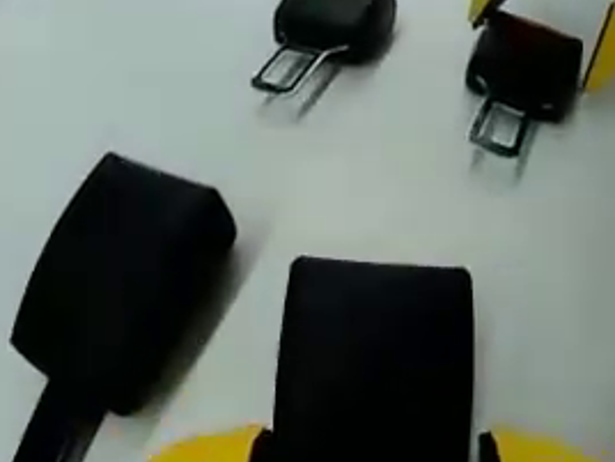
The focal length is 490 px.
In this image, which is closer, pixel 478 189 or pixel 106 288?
pixel 106 288

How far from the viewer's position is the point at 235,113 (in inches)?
7.83

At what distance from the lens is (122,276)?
0.419ft

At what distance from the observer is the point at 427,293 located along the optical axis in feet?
0.369

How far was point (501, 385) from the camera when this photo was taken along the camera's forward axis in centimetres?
13.3

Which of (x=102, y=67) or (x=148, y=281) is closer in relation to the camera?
(x=148, y=281)

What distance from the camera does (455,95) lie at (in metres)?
0.200

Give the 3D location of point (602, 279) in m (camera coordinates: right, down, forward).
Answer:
(0.103, 0.019, 0.148)

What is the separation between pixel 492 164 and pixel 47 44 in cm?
25.0

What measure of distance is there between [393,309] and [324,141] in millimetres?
94

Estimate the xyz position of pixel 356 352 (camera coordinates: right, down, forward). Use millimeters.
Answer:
(11, 28, 107)

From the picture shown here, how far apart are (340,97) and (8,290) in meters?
0.157

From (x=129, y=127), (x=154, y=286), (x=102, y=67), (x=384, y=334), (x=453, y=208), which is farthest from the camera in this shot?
(x=102, y=67)

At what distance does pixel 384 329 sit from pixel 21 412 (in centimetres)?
12.3

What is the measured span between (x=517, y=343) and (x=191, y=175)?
0.131m

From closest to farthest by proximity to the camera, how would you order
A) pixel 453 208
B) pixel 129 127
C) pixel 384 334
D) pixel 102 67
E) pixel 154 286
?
1. pixel 384 334
2. pixel 154 286
3. pixel 453 208
4. pixel 129 127
5. pixel 102 67

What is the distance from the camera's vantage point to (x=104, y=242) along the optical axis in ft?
0.436

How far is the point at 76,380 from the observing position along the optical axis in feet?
0.398

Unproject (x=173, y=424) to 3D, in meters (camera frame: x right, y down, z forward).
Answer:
(-0.041, 0.057, 0.133)

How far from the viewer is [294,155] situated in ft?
0.608

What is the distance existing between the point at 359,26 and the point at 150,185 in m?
0.120

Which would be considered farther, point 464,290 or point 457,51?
point 457,51

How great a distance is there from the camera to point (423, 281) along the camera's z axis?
11.4 centimetres
